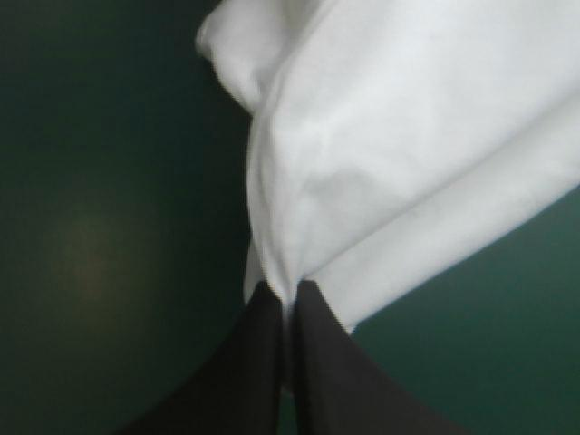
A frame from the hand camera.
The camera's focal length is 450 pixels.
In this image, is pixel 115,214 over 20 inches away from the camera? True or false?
False.
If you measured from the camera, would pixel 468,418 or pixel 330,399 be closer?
pixel 330,399
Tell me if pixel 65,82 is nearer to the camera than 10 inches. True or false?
True.
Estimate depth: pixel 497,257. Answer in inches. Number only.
7.1
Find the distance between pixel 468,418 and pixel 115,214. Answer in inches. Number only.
6.5
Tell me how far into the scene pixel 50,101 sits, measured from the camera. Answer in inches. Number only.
7.0
